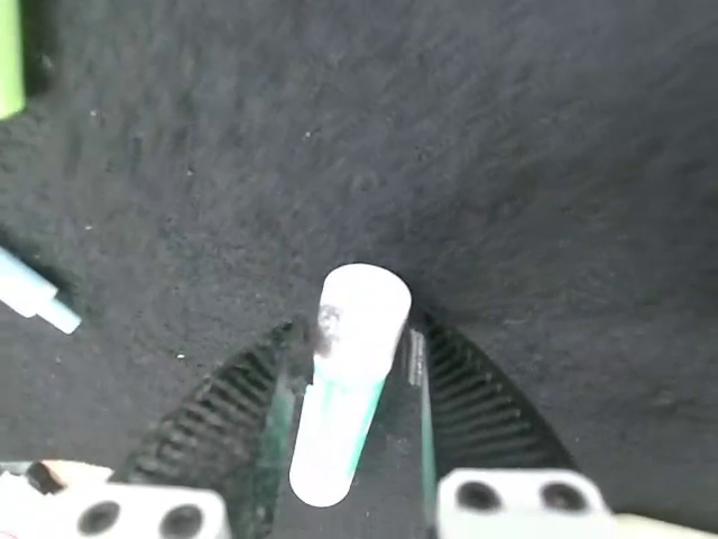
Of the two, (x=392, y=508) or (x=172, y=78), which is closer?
(x=172, y=78)

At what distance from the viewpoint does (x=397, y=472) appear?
174 mm

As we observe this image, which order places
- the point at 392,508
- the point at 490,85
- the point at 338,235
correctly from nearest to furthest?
the point at 490,85 < the point at 338,235 < the point at 392,508

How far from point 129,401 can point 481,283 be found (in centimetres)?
12.7

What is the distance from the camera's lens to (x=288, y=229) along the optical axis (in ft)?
0.394

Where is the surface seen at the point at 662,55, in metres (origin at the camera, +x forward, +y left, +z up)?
(0.085, -0.052, 0.035)

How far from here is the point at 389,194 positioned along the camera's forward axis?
10.9cm

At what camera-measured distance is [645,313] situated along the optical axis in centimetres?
11.4

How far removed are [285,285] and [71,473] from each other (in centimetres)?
15.4

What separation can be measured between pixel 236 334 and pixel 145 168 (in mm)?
52

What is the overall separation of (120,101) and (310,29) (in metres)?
0.046

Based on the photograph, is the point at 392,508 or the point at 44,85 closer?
the point at 44,85

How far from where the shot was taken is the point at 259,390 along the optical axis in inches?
4.05

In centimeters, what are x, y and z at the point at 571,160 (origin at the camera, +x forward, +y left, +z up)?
(9.8, -4.2, 2.0)

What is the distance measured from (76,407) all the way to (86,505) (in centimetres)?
12.3

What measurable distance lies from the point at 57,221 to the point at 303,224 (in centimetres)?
6.6

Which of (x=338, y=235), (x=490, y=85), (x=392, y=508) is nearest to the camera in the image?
(x=490, y=85)

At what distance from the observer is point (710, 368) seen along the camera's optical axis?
11.9 cm

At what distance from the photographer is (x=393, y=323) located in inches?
4.70

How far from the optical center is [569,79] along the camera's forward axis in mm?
89

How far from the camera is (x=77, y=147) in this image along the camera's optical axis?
118 mm

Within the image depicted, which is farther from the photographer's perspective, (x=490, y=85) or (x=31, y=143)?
(x=31, y=143)

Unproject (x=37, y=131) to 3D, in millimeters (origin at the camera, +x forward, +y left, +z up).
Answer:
(118, 73, 30)
